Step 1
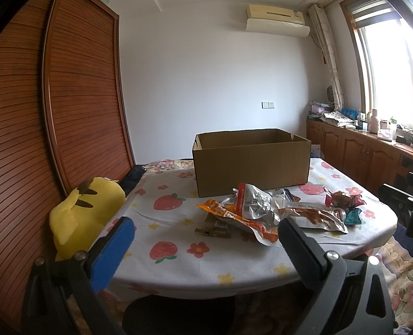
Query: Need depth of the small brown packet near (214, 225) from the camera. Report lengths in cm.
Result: 29.6
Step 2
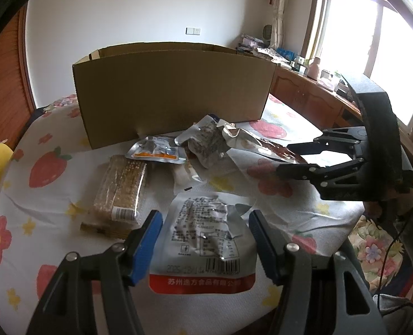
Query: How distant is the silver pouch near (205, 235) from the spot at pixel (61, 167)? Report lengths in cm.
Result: 21.8
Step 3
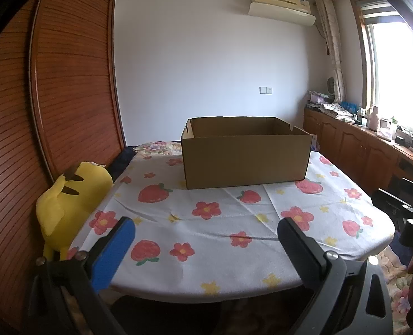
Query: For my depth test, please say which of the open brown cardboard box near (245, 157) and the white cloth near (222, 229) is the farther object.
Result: open brown cardboard box
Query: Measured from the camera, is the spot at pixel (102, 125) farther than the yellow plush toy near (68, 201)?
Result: yes
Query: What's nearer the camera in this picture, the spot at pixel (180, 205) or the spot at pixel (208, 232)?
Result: spot at pixel (208, 232)
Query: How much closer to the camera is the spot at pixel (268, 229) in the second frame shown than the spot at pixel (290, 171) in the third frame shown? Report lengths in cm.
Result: 29.6
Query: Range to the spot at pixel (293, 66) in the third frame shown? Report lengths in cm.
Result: 174.2
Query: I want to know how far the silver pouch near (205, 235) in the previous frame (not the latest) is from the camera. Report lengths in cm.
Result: 10.0
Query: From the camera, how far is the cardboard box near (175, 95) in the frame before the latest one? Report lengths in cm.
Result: 21.4
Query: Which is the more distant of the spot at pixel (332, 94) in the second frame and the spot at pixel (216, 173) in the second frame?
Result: spot at pixel (332, 94) in the second frame
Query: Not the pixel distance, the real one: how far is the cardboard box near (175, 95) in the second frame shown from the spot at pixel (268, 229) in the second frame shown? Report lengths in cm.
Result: 19.8
